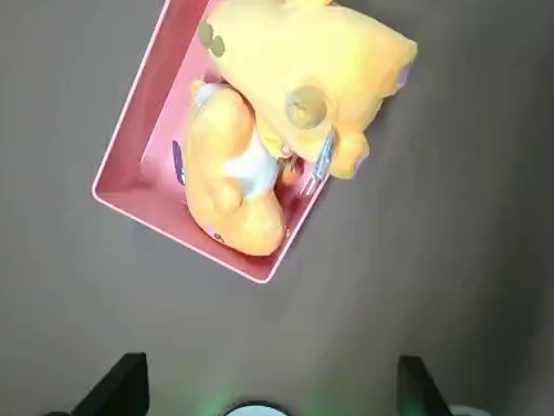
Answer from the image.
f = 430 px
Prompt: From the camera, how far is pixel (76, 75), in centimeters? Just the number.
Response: 58.7

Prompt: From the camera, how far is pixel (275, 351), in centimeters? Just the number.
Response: 66.5

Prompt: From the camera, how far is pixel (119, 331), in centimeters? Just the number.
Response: 68.1

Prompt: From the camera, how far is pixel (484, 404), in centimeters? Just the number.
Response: 65.7

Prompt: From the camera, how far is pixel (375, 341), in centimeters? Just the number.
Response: 64.6

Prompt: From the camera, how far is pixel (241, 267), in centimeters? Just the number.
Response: 56.8

